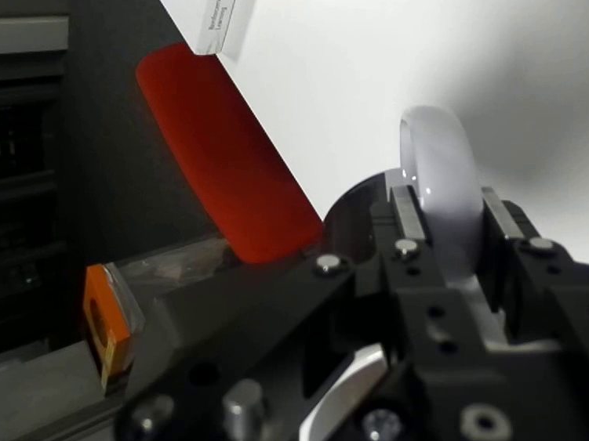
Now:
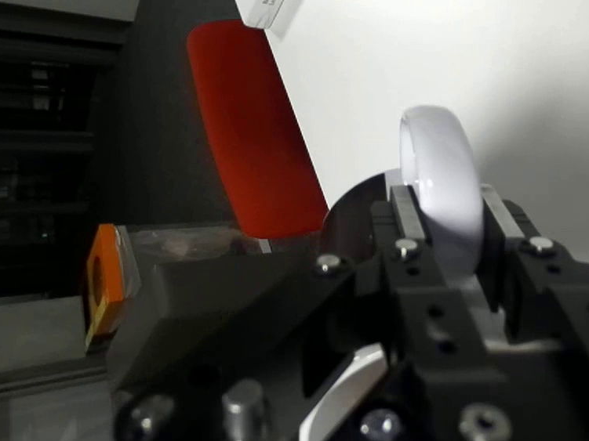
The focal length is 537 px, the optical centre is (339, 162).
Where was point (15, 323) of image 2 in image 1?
[24, 382]
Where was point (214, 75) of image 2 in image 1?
[173, 106]
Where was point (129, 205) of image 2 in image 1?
[109, 234]
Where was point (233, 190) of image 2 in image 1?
[221, 220]
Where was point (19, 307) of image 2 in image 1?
[24, 366]
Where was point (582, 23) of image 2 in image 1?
[544, 12]
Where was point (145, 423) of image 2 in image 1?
on the gripper
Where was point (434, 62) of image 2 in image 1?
[401, 67]
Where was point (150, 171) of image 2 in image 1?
[122, 196]
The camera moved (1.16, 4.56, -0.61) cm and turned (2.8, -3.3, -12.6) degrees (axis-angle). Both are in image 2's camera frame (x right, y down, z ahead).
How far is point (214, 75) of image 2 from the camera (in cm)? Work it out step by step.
In image 1: (173, 106)
Lens distortion: small
Corrected for the turn = (173, 106) rotated by (-2.8, 3.3, 12.6) degrees = (220, 102)
Parallax in y = 102 - 75 = 27 px
Pixels from centre = 102 - 162 = -60 px
Depth = (focal length × move down - pixels from centre × move ahead) / parallax = (537 × 4.56 - (-60) × (-0.61)) / 27 = (2448.72 - 36.6) / 27 = 2412.12 / 27 = 89.3 cm
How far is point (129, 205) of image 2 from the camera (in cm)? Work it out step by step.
In image 1: (109, 234)
Lens distortion: small
Corrected for the turn = (109, 234) rotated by (-2.8, 3.3, 12.6) degrees = (131, 211)
Parallax in y = 211 - 205 = 6 px, too small to triangulate
Estimated depth ≈ 441.9 cm
